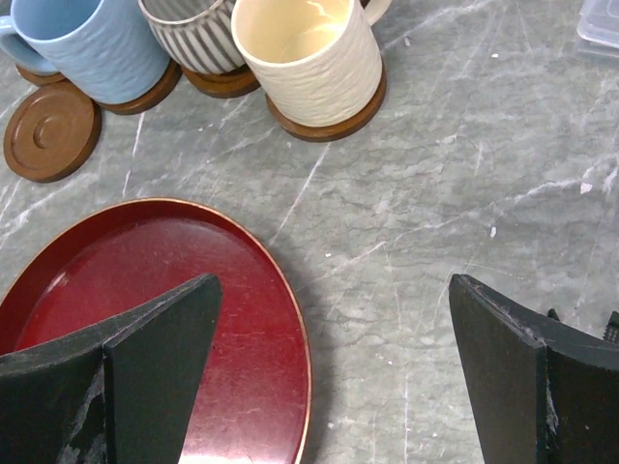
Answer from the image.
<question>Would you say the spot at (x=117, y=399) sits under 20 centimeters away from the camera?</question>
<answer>Yes</answer>
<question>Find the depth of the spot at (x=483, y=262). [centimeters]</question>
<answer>About 30.2 centimeters from the camera.</answer>
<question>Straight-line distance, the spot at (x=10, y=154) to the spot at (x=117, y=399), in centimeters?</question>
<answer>Roughly 47.2 centimeters in a straight line.</answer>
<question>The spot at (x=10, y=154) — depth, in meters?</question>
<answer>About 0.460 meters from the camera.</answer>
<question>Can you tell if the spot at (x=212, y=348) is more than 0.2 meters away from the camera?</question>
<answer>Yes</answer>
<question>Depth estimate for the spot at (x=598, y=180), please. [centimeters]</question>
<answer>The spot at (x=598, y=180) sits about 29.0 centimeters away.</answer>
